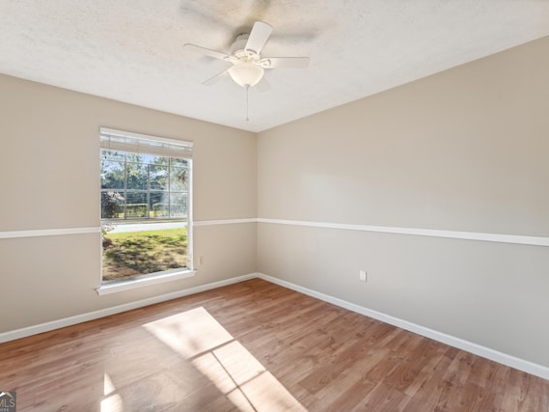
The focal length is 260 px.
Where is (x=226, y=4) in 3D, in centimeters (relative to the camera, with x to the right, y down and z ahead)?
(-30, -123, 156)

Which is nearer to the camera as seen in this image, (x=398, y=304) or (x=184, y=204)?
(x=398, y=304)

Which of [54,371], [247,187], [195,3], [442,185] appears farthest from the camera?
[247,187]

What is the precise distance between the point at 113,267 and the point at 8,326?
1.00 meters

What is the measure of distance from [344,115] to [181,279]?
3063mm

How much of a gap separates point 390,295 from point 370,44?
95.1 inches

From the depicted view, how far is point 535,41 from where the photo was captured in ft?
6.65

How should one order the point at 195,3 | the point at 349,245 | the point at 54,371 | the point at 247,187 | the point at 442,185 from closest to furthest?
the point at 195,3, the point at 54,371, the point at 442,185, the point at 349,245, the point at 247,187

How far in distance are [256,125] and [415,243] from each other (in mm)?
2762

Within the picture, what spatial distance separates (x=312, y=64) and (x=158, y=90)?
1637mm

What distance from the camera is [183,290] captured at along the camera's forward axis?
11.6 feet

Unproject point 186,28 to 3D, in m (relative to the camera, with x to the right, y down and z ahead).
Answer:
(-0.62, -1.24, 1.77)

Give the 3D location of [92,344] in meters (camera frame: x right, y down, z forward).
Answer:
(-1.70, 1.29, 2.32)

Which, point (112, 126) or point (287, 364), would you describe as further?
point (112, 126)

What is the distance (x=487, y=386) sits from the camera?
1.93 m

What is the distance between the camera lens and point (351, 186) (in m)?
3.15

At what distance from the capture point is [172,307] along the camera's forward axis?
10.4ft

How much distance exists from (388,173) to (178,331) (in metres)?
2.77

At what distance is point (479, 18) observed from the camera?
1.77m

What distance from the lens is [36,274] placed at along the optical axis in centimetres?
247

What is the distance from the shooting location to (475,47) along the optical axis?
2.11 meters

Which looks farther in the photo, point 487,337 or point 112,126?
point 112,126

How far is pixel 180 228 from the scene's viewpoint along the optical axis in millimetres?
3645
